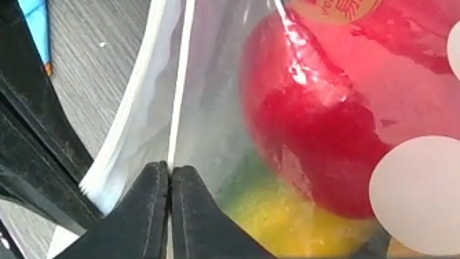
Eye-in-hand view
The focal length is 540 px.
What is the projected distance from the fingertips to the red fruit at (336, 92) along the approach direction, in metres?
0.006 m
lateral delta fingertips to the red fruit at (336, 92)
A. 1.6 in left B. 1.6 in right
B.
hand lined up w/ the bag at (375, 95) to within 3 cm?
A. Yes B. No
B.
